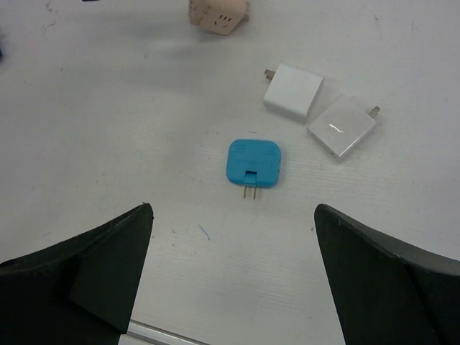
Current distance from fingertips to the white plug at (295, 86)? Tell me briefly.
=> My estimate: 0.230 m.
